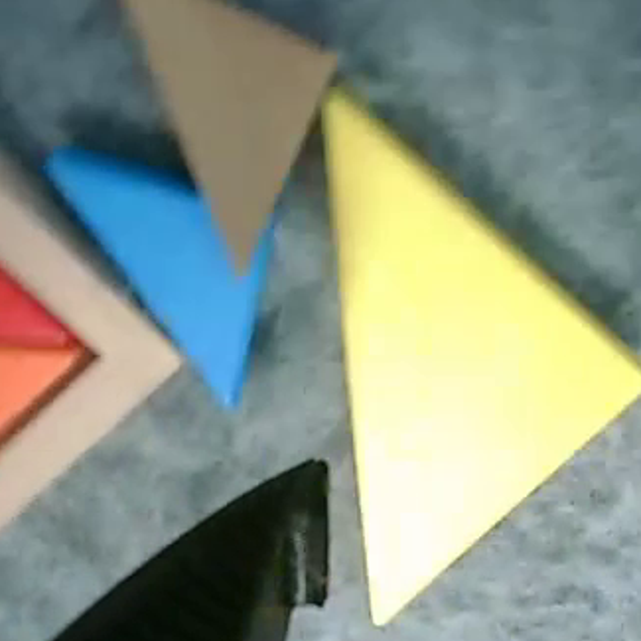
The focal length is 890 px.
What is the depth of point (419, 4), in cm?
13.0
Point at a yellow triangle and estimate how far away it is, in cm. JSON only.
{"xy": [484, 373], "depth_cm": 14.3}
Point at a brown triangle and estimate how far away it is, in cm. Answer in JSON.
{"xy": [239, 81], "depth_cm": 12.5}
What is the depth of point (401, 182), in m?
0.131
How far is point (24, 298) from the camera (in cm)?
13.9
